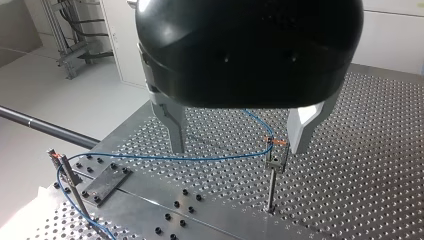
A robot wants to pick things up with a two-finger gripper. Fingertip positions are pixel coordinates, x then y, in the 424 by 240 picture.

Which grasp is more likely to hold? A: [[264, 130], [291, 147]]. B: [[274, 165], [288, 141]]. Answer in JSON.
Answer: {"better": "B", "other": "slips"}

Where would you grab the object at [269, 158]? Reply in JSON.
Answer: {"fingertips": [[263, 145], [291, 164]]}

